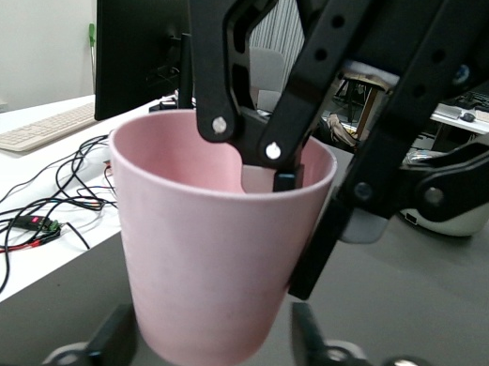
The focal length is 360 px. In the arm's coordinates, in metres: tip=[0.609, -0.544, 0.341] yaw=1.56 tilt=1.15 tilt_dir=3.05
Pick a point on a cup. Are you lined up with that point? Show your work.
Cup: pixel (215, 257)
Going straight down, the gripper lands at: (214, 333)
Gap right in the image: about -0.006 m
Gap up in the image: about -0.020 m, after correcting for the viewing angle (in raw pixels, the point is above the landing spot)
Image right, in the arm's axes = (cos(yaw), sin(yaw)) = (cos(1.56), sin(1.56)) = (0.011, 1.000)
Image up, in the arm's axes = (-sin(yaw), cos(yaw)) = (-1.000, 0.011)
Move = gap right * image right + gap up * image up = -0.006 * (0.011, 1.000) + (-0.020) * (-1.000, 0.011) = (0.020, -0.006) m
Goal = tip + move = (0.609, -0.544) + (0.020, -0.006) = (0.629, -0.550) m
Length of the move = sqrt(0.020^2 + (-0.006)^2) = 0.021 m
Lined up (within 0.02 m)? 0.021 >= 0.02, so no
